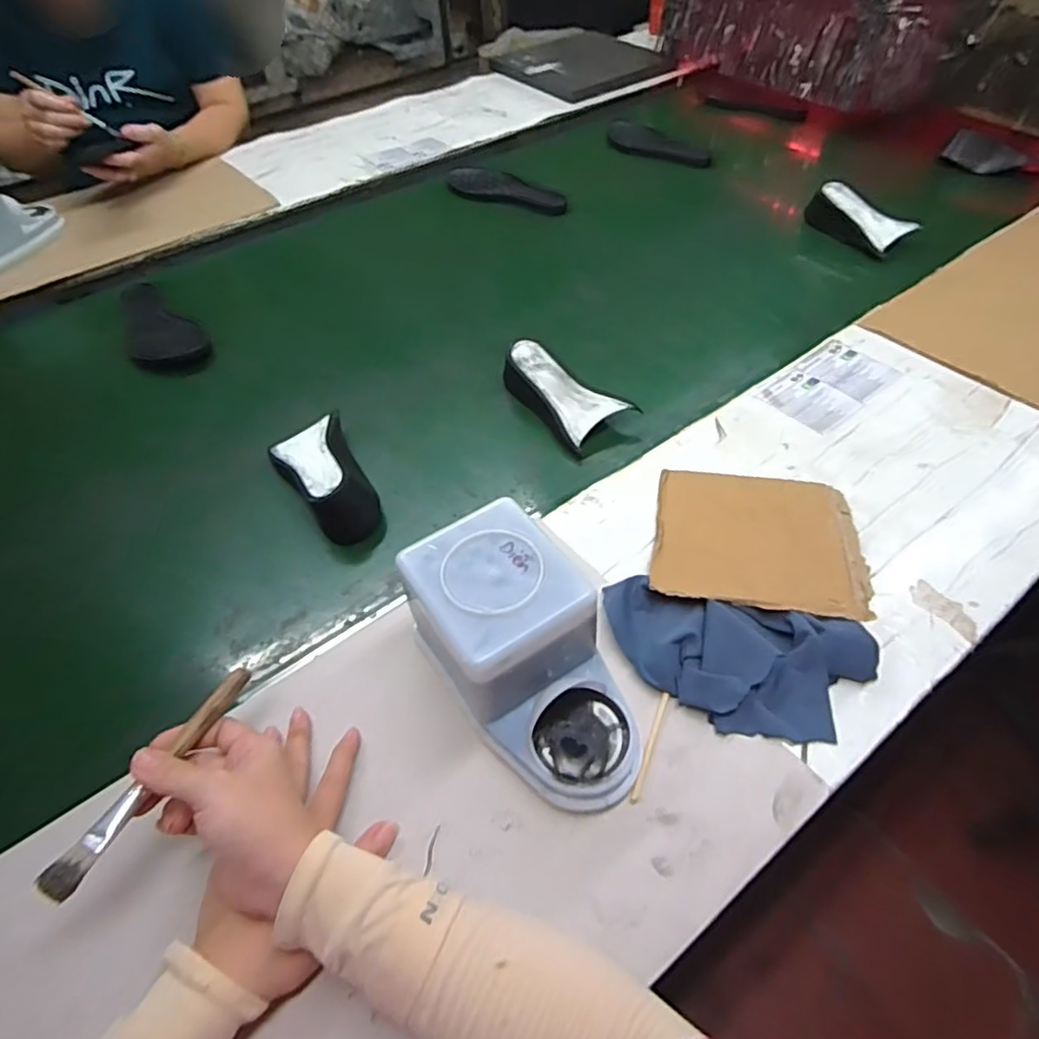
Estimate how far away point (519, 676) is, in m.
0.370
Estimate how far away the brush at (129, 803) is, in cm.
36.9
